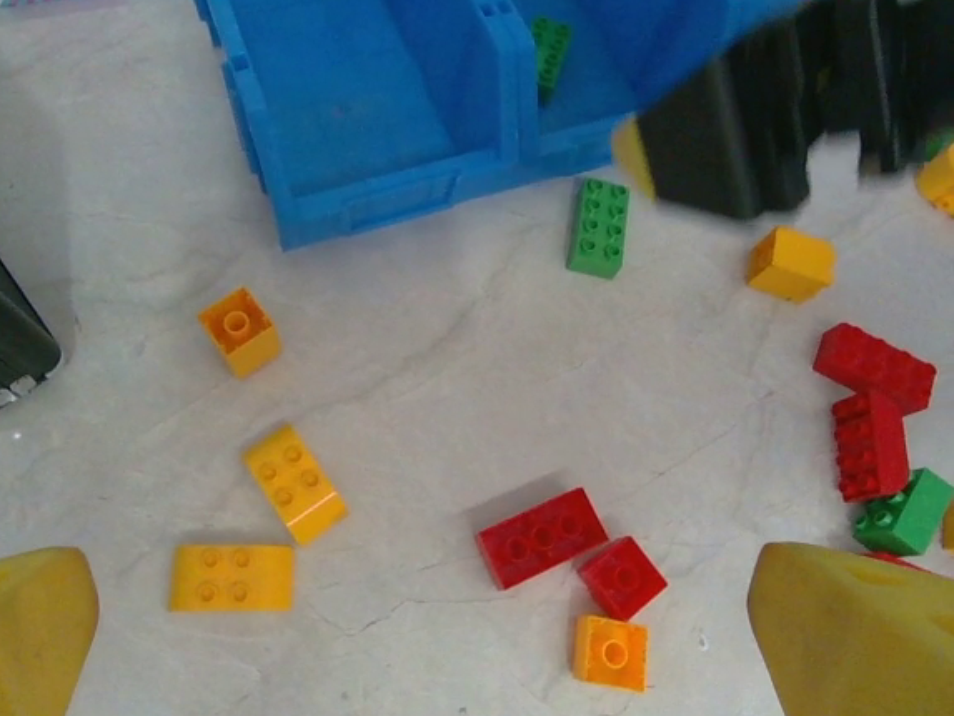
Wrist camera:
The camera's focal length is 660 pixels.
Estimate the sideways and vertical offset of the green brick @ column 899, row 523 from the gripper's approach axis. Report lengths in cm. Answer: right: 26.8 / down: 17.9
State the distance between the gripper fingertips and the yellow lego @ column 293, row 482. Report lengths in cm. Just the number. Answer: 27.0
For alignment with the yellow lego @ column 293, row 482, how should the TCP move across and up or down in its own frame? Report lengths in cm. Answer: left: 6.5 / down: 15.3
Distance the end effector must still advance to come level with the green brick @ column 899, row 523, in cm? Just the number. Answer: 20.6
